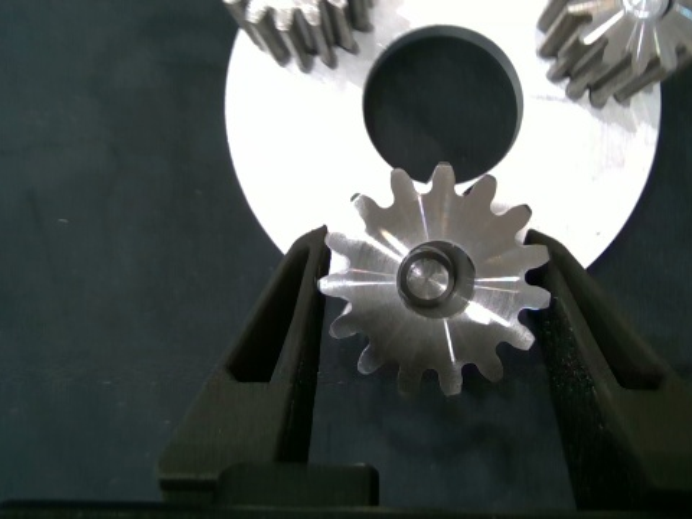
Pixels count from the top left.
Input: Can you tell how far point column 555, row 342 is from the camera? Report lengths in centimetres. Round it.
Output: 10 centimetres
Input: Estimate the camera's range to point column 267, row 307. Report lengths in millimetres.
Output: 93 millimetres
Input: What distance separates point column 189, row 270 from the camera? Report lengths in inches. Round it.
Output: 6 inches
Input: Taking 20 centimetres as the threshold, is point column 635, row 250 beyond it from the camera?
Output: nope
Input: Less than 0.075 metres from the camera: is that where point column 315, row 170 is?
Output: nope
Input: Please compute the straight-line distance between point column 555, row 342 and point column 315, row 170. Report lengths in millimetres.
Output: 86 millimetres
